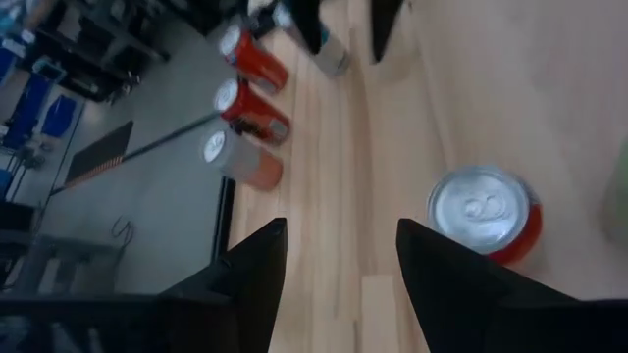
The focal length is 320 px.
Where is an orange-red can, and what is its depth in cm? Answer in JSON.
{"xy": [242, 107], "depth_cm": 47.6}
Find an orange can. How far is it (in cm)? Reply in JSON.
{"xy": [253, 62], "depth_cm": 54.8}
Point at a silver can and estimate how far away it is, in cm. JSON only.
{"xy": [478, 202], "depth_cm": 18.6}
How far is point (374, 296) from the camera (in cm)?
37.1
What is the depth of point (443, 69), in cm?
37.1
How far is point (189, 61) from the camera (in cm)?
291.2
